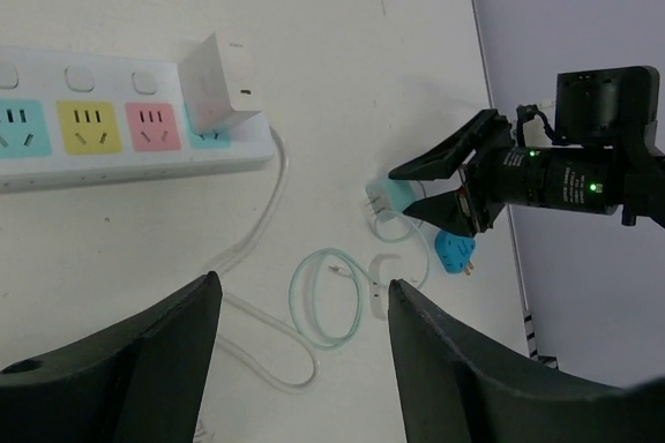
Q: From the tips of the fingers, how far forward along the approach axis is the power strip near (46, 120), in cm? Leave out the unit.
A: 13.7
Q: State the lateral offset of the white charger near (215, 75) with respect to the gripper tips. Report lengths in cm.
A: 6.6 to the left
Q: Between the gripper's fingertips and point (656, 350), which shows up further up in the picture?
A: The gripper's fingertips
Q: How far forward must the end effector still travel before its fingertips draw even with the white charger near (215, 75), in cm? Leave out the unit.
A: 18.6
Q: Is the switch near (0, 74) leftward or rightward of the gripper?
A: left
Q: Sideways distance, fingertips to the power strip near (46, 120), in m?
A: 0.158 to the left
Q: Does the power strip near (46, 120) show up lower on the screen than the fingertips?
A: No
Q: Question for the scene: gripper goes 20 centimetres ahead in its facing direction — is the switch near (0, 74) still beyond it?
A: No
